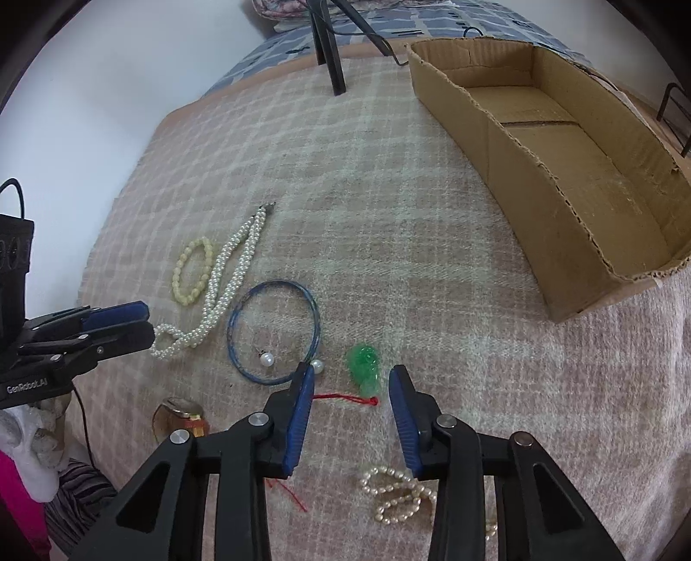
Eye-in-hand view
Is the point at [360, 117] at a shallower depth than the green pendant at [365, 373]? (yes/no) No.
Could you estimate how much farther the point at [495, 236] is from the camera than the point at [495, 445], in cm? The depth of the point at [495, 236] exceeds that of the point at [495, 445] by 7.7 centimetres.
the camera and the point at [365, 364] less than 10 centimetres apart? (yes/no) No.
